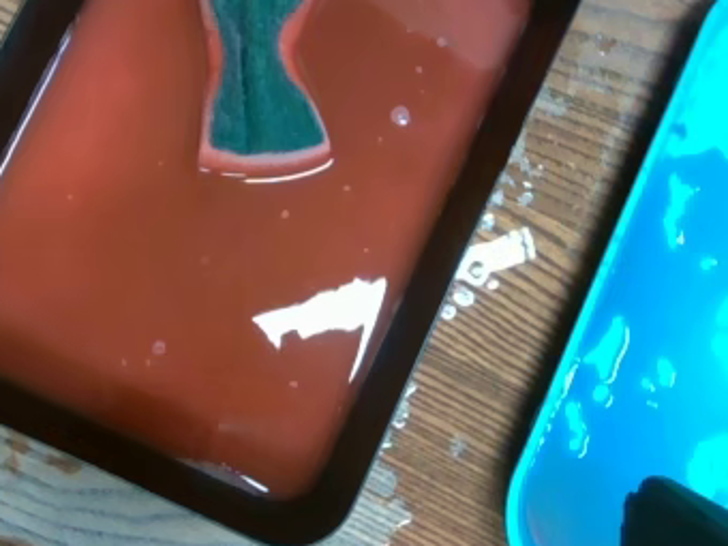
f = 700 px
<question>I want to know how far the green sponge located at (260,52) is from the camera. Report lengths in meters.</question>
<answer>0.262 meters</answer>
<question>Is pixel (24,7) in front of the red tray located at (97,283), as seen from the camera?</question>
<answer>yes</answer>
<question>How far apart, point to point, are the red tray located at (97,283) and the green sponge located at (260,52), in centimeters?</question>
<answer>11.2 centimeters</answer>
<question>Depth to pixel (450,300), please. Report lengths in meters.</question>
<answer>0.306 meters</answer>
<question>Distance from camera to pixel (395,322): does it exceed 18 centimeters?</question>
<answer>yes</answer>
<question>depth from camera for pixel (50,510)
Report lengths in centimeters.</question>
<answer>26.8 centimeters</answer>
